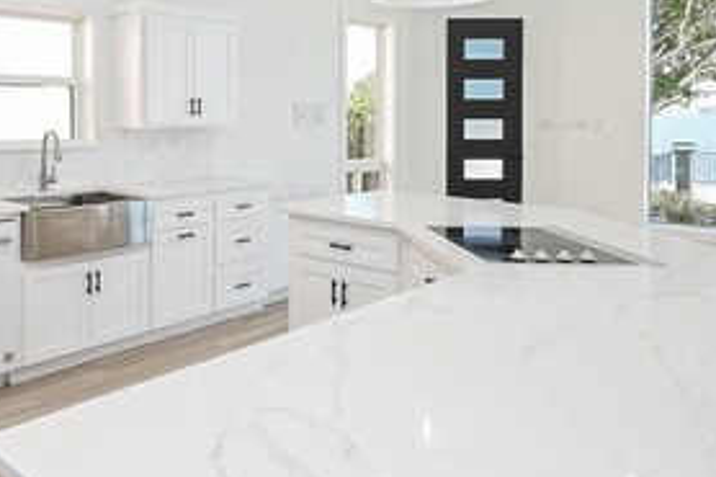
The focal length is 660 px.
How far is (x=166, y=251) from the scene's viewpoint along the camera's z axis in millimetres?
3847

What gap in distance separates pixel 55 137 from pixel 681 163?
519cm

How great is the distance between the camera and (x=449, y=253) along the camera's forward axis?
2275 millimetres

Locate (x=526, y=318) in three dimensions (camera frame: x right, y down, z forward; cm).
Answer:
(36, 16, 164)

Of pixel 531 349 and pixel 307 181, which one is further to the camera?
pixel 307 181

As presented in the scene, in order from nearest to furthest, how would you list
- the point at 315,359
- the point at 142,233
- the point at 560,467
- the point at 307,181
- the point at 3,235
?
the point at 560,467
the point at 315,359
the point at 3,235
the point at 142,233
the point at 307,181

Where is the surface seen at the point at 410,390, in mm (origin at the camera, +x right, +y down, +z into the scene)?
(73, 244, 1206)

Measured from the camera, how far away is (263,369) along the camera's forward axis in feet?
4.06

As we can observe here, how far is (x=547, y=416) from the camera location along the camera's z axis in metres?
1.15

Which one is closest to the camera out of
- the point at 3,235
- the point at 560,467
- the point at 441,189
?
the point at 560,467

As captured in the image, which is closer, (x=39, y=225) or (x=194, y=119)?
(x=39, y=225)

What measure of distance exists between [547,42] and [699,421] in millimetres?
5928

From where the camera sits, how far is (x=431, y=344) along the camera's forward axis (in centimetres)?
144

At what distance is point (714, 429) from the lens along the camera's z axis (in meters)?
1.16

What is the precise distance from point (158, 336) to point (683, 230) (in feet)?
14.8

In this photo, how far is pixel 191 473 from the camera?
2.95 ft

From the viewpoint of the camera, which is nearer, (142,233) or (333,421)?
(333,421)

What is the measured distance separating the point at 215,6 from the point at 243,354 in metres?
3.87

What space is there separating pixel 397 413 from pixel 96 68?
3.48 meters

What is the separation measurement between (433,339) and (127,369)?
2.56 meters

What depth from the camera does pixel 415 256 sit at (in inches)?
105

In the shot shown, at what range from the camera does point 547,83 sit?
261 inches

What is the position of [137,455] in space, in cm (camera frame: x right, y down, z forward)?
(-31, 30, 93)
